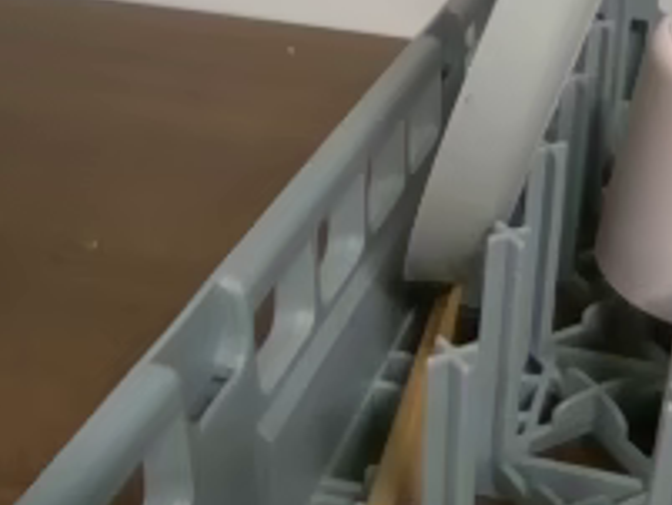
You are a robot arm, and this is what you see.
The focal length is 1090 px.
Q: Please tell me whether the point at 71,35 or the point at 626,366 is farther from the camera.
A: The point at 71,35, it's more distant.
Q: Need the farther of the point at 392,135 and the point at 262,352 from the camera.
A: The point at 392,135 lies farther out.
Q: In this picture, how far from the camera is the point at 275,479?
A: Maybe 11.4 in.
